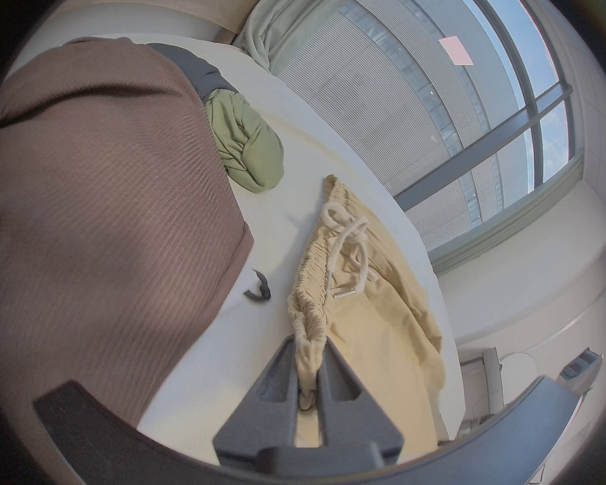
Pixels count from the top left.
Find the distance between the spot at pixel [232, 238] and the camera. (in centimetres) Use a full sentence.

In this image, the depth of the spot at pixel [232, 238] is roughly 10.9 centimetres.

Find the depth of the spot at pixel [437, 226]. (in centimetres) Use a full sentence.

Relative to the camera, the spot at pixel [437, 226] sits at a depth of 137.3 centimetres.

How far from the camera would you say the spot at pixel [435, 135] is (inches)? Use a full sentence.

Seen from the camera, the spot at pixel [435, 135] lies at a depth of 36.2 inches.

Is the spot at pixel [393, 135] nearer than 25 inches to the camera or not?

No.

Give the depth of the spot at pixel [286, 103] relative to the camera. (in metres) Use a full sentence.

In this image, the depth of the spot at pixel [286, 103] is roughly 0.427 metres.

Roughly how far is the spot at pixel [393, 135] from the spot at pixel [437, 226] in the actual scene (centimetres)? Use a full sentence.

From the spot at pixel [393, 135] to the spot at pixel [437, 226] it is 96.0 centimetres.

